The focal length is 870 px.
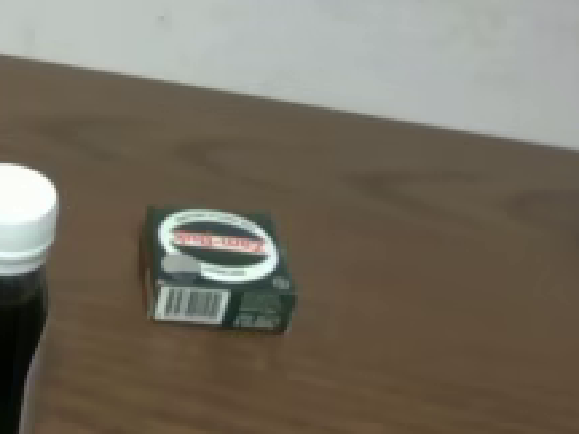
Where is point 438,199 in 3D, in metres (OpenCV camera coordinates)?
(0.086, -0.011, 0.562)

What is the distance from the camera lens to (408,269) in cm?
48.2

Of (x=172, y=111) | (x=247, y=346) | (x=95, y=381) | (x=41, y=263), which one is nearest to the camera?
(x=41, y=263)

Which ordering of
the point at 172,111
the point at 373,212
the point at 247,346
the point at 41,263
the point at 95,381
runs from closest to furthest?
the point at 41,263 < the point at 95,381 < the point at 247,346 < the point at 373,212 < the point at 172,111

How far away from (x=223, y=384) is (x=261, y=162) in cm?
20.7

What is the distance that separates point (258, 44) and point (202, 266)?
26.0cm

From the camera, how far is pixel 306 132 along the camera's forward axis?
23.38 inches

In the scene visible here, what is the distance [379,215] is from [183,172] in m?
0.115

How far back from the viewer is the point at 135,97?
0.573 metres

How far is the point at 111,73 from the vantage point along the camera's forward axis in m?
0.597

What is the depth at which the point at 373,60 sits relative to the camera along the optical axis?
0.622m

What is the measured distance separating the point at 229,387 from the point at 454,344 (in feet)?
0.406

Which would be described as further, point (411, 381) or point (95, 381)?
point (411, 381)

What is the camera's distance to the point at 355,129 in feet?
2.027

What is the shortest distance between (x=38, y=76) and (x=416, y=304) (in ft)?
0.939

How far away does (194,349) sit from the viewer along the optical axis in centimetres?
37.7

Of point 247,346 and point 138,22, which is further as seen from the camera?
point 138,22

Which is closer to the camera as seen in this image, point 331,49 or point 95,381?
point 95,381

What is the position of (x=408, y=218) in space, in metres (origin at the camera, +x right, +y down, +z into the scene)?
(0.065, 0.001, 0.532)

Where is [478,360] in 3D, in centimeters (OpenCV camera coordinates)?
(8.3, 6.6, 43.2)

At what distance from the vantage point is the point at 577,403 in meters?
0.425

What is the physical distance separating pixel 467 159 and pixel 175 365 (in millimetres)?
322

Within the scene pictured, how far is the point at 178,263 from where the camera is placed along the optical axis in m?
0.382
